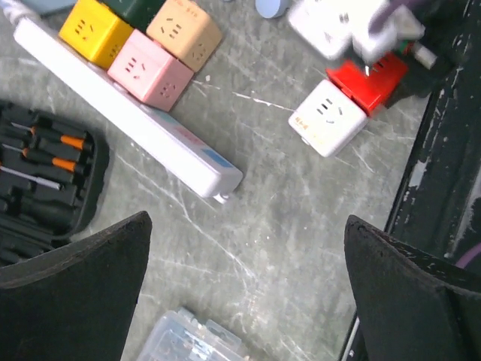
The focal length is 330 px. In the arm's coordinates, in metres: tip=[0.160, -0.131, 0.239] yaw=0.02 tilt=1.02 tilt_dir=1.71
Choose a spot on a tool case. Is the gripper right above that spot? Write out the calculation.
Tool case: pixel (12, 217)
Going straight down, the gripper lands at: (294, 221)
Offset right in the picture ≈ -0.352 m
Offset up in the picture ≈ 0.001 m
Picture right, in the arm's axes = (cos(yaw), sin(yaw)) = (cos(0.02), sin(0.02)) = (1.000, 0.020)
Picture up, in the arm's axes = (-sin(yaw), cos(yaw)) = (-0.020, 1.000)
Move = offset right * picture right + offset up * picture up = -0.352 * (1.000, 0.020) + 0.001 * (-0.020, 1.000) = (-0.352, -0.006) m
Goal = tip + move = (0.160, -0.131) + (-0.352, -0.006) = (-0.192, -0.137) m
Length of the move = sqrt((-0.352)^2 + (-0.006)^2) = 0.352 m
Lined up (within 0.02 m)? 0.352 >= 0.02, so no
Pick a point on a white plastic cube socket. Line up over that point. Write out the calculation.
White plastic cube socket: pixel (328, 119)
Going straight down, the gripper lands at: (294, 221)
Offset right in the picture ≈ 0.040 m
Offset up in the picture ≈ 0.097 m
Picture right, in the arm's axes = (cos(yaw), sin(yaw)) = (cos(0.02), sin(0.02)) = (1.000, 0.020)
Picture up, in the arm's axes = (-sin(yaw), cos(yaw)) = (-0.020, 1.000)
Move = offset right * picture right + offset up * picture up = 0.040 * (1.000, 0.020) + 0.097 * (-0.020, 1.000) = (0.038, 0.098) m
Goal = tip + move = (0.160, -0.131) + (0.038, 0.098) = (0.198, -0.033) m
Length of the move = sqrt(0.038^2 + 0.098^2) = 0.105 m
Lined up before moving (within 0.02 m)? 0.105 >= 0.02, so no
